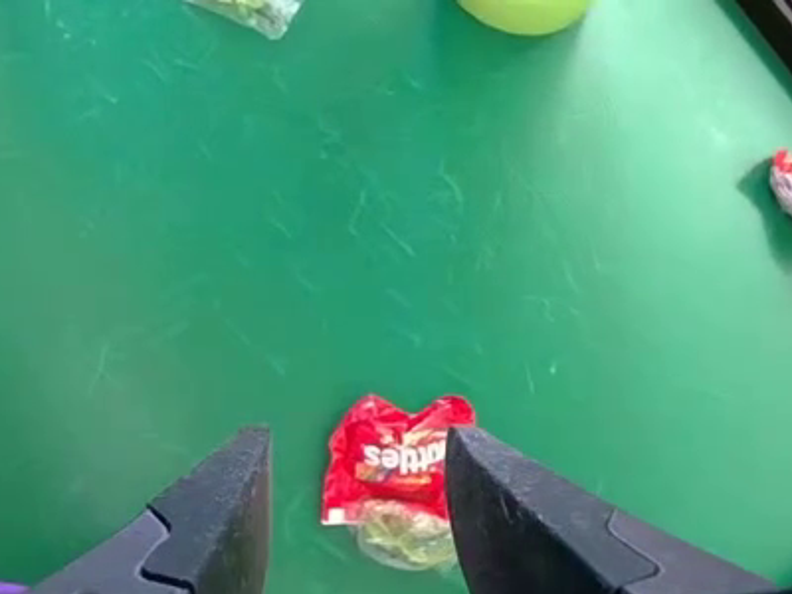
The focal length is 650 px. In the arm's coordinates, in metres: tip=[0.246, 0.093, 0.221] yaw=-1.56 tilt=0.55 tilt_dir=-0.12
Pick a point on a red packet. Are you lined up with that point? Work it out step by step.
Red packet: at (391, 460)
Going straight down, the gripper lands at: (299, 468)
Offset right in the image ≈ 0.047 m
Offset up in the image ≈ 0.003 m
Image right, in the arm's axes = (cos(yaw), sin(yaw)) = (cos(-1.56), sin(-1.56)) = (0.011, -1.000)
Image up, in the arm's axes = (-sin(yaw), cos(yaw)) = (1.000, 0.011)
Move = offset right · image right + offset up · image up = 0.047 · (0.011, -1.000) + 0.003 · (1.000, 0.011) = (0.004, -0.047) m
Goal = tip + move = (0.246, 0.093) + (0.004, -0.047) = (0.250, 0.046) m
Length of the move = √(0.004² + (-0.047)²) = 0.047 m
Lined up (within 0.02 m)? 0.047 ≥ 0.02, so no
